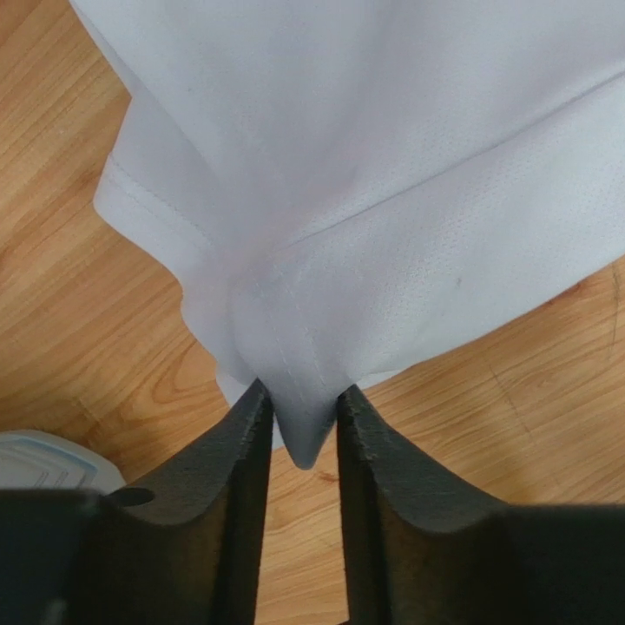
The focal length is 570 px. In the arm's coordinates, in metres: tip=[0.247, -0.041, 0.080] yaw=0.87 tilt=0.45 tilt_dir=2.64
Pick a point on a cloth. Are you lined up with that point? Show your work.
Cloth: pixel (393, 161)
Spot straight below the gripper: (304, 390)
Offset right in the picture ≈ 0.020 m
Offset up in the picture ≈ 0.057 m
Picture right, in the arm's axes = (cos(yaw), sin(yaw)) = (cos(0.87), sin(0.87)) = (0.645, 0.764)
Picture up, in the arm's axes = (-sin(yaw), cos(yaw)) = (-0.764, 0.645)
Move = offset right · picture right + offset up · picture up = 0.020 · (0.645, 0.764) + 0.057 · (-0.764, 0.645) = (-0.031, 0.052) m
Target = tip + move = (0.247, -0.041) + (-0.031, 0.052) = (0.216, 0.011) m
Length of the move = √((-0.031)² + 0.052²) = 0.061 m
Lined up (within 0.02 m)? 0.061 ≥ 0.02, so no
